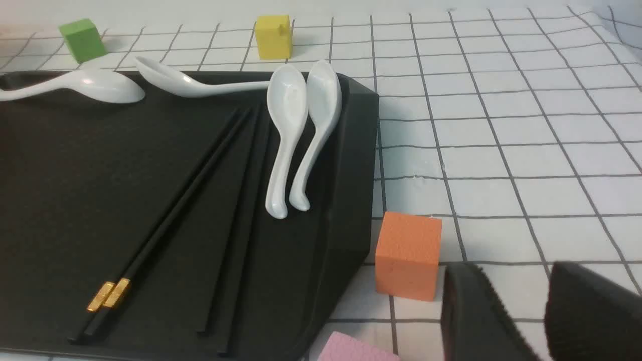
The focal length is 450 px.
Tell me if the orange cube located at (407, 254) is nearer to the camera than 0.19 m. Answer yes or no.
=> no
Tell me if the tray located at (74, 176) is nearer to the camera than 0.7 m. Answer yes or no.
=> yes
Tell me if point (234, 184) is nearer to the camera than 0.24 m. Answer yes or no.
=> no
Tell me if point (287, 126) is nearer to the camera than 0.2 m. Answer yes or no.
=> no
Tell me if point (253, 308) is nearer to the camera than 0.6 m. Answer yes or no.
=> yes
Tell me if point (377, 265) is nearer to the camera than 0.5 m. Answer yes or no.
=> yes
